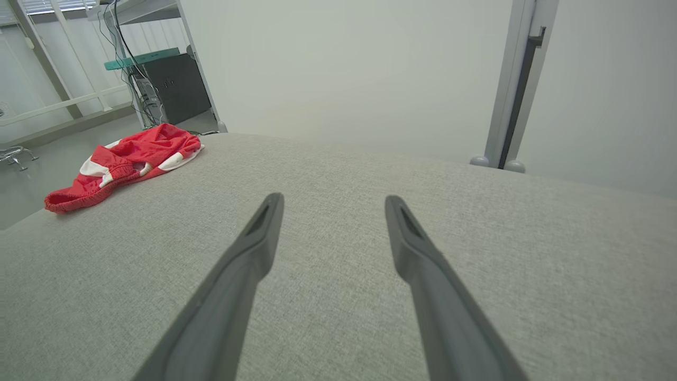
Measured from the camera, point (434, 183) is 29.8 cm away.
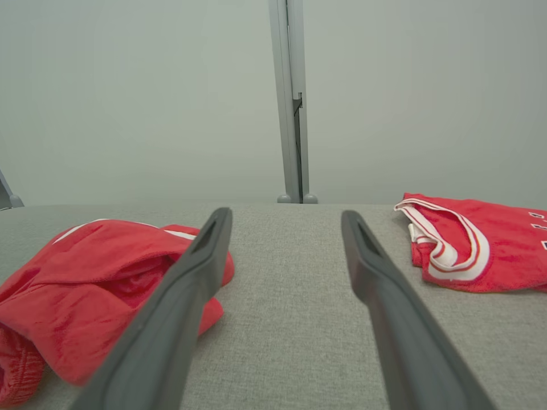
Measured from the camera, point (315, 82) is 60.0 cm away.
